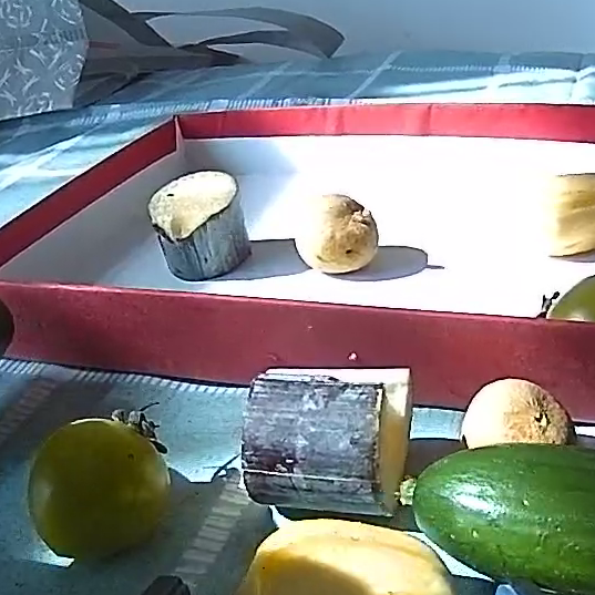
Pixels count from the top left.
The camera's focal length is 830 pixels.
Suppose the small round yellow fruit seen at <337, 233> is dragged straight away from the dark-skinned stub. Which way does it move in the camera's view, right or left? -> right
From the viewpoint of someone looking out from the camera, is the dark-skinned stub on their right or left? -> left
